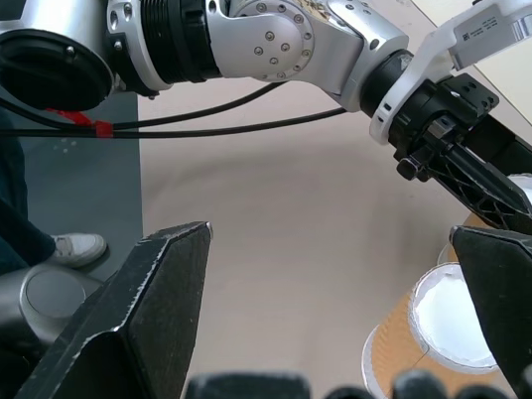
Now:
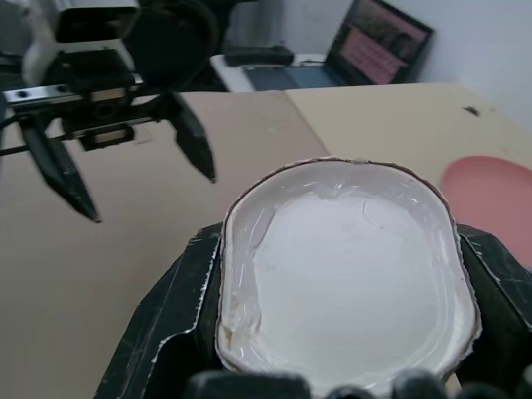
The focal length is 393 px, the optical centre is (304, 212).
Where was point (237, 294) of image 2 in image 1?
moved
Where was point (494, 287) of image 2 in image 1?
on the gripper
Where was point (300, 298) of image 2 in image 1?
out of view
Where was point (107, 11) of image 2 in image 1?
out of view
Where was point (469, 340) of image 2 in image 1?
moved
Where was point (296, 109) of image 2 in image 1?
[422, 13]
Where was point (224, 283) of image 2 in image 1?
moved
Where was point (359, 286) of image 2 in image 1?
out of view
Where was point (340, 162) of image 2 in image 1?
moved
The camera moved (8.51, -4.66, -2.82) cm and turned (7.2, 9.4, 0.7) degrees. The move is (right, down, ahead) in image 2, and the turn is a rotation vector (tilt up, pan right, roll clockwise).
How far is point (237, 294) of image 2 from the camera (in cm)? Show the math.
Same point in image 1: it moved, so can't triangulate
Depth by eye ≈ 7.4 cm
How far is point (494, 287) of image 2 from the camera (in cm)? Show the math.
Same point in image 1: it moves with the camera, so can't triangulate
Depth by eye ≈ 6.6 cm
